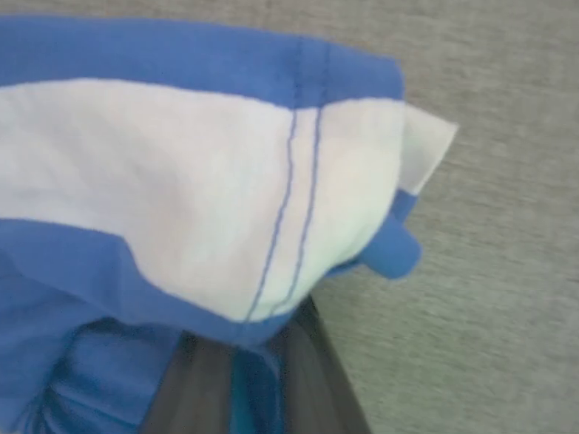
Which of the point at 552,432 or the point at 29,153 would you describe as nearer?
the point at 29,153

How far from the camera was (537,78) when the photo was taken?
0.095 meters

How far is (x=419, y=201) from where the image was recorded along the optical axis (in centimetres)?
9.9

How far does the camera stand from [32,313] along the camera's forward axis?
3.54 inches

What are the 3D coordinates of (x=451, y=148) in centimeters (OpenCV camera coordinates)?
(4.0, -1.7, 9.7)

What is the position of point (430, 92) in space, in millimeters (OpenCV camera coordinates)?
(35, -31, 96)

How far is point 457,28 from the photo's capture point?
94 mm

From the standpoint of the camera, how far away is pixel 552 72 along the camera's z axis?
95 mm

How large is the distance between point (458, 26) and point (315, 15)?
35 millimetres

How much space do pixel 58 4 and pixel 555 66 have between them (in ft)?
0.433

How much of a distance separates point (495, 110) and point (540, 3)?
27 mm

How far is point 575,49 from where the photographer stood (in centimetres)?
9.4

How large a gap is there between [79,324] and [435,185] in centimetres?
9.9

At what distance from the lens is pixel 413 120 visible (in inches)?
3.70

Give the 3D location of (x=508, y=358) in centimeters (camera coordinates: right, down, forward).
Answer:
(5.8, 3.8, 10.4)

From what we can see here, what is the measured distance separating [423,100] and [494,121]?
0.018m

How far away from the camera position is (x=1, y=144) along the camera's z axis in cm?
8.3

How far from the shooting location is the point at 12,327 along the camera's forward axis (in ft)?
0.290

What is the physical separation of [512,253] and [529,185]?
0.018m
